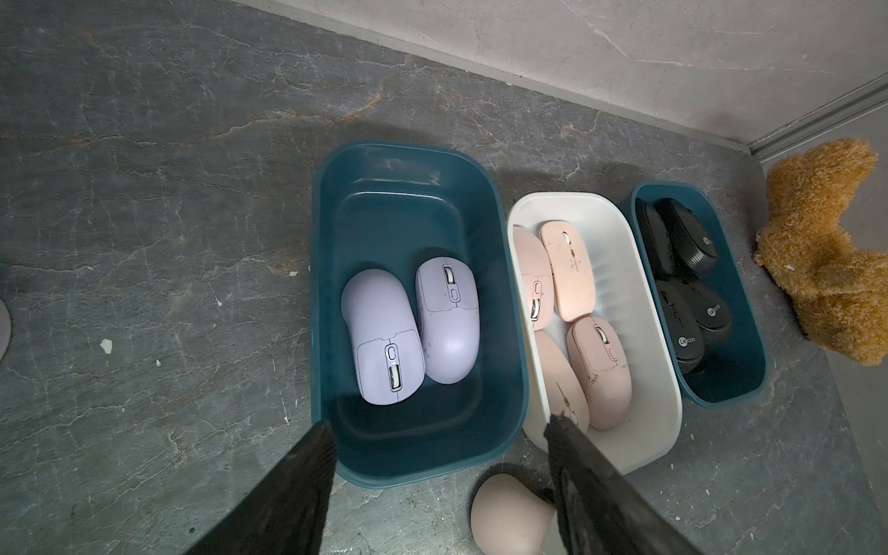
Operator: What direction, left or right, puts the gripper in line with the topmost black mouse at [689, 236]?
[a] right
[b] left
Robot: [a] right
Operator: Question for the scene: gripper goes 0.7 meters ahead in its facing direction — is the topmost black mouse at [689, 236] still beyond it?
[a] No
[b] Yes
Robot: [a] No
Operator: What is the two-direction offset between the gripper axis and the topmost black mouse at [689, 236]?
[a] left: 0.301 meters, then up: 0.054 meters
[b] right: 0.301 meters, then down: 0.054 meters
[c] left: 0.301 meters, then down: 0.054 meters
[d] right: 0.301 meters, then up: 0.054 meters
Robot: [b] right: 0.301 meters, then down: 0.054 meters
